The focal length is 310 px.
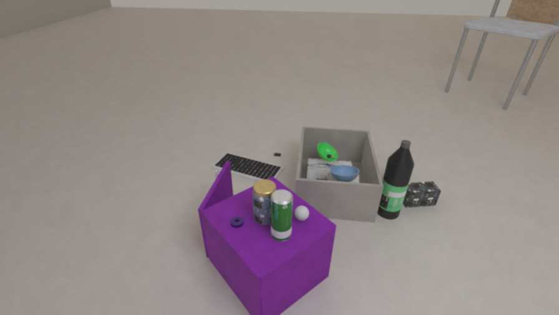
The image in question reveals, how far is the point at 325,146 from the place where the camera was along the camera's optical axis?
1384 millimetres

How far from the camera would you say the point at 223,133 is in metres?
1.704

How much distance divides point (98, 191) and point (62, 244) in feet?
0.906

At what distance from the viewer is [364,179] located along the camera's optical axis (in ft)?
4.497

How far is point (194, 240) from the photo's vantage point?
3.531 feet

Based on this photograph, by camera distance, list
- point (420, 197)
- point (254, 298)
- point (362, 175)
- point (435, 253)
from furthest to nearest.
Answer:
point (362, 175), point (420, 197), point (435, 253), point (254, 298)

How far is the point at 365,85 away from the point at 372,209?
1.439 m

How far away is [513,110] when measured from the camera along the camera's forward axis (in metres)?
1.994

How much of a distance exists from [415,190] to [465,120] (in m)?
0.965

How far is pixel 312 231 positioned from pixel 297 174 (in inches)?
12.45

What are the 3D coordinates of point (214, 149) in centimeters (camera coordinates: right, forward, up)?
(-32.8, 157.0, 4.2)

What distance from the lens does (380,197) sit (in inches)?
42.78

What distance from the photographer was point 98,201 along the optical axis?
1236 mm

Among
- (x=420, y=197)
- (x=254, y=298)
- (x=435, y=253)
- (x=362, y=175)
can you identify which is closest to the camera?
(x=254, y=298)

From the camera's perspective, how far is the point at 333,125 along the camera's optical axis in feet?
5.895

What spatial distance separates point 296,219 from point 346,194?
0.999 feet

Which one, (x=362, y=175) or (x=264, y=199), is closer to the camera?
(x=264, y=199)

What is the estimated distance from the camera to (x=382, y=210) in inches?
45.76

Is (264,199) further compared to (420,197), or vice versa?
(420,197)

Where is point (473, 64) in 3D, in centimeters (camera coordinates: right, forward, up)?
(148.0, 238.1, 70.8)

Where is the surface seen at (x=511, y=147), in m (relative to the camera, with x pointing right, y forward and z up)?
(1.204, 1.614, 0.053)

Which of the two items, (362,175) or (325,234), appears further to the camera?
(362,175)

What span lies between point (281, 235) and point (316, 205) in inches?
15.17
